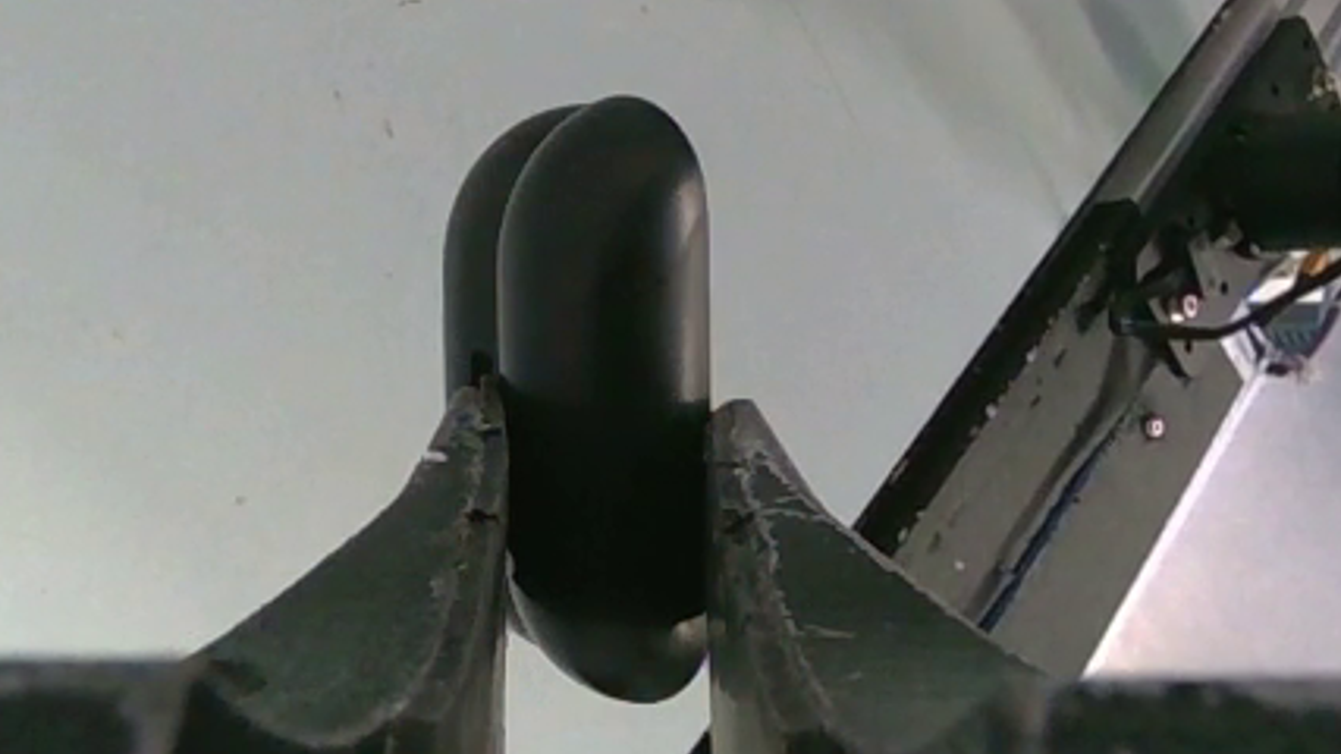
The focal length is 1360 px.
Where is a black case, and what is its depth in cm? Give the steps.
Position in the image: (595, 256)
Edges: (577, 105), (577, 680)
Size in pixels = 680 - 105 = 575 px
True size ≈ 6.2 cm
Distance from the camera = focal length · true size / size in pixels = 1360 · 6.2 / 575 = 14.7 cm
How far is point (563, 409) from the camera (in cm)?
13.8
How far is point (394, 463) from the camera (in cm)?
38.5
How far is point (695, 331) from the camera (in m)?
0.14
